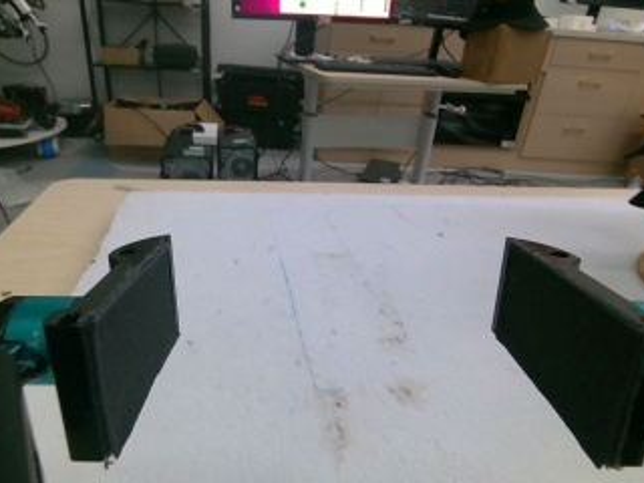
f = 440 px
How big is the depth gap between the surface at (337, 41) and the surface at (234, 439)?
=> ~2.203 m
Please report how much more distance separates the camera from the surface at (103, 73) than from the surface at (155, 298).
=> ~2.674 m
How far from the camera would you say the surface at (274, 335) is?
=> ~0.245 m
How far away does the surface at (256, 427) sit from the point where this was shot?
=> ~0.190 m
